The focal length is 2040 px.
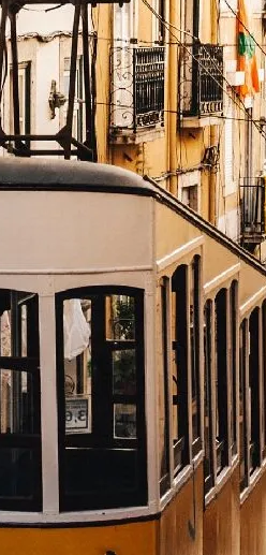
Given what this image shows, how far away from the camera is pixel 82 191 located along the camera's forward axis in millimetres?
8666

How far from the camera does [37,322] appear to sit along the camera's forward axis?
8568mm

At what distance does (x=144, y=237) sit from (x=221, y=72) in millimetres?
19960

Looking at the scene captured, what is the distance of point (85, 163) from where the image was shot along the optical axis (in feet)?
29.0

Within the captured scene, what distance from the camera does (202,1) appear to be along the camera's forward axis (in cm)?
2882

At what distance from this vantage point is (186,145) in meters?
27.9

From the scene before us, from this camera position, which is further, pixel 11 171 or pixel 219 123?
pixel 219 123

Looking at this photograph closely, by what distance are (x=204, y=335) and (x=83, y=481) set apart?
1.66 m

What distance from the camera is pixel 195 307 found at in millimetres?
9804

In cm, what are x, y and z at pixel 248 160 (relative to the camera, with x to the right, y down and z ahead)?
(186, -189, 3289)

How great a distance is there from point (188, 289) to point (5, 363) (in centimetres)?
135

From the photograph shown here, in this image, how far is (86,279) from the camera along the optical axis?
8631 millimetres

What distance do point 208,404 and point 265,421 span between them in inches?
113

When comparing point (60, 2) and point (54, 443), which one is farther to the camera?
point (60, 2)

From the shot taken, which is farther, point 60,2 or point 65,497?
point 60,2

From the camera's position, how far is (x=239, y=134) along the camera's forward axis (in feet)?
105

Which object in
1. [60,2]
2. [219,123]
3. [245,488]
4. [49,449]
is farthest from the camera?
[219,123]

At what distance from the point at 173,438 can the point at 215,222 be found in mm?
21028

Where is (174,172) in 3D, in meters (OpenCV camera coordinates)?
(0.55, -1.40, 27.12)

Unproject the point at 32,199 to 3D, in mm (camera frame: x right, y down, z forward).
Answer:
(-425, -332, 8625)

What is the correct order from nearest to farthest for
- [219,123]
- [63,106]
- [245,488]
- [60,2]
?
[60,2] → [245,488] → [63,106] → [219,123]

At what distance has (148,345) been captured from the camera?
8.71 metres

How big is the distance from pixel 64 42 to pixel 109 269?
13513 mm
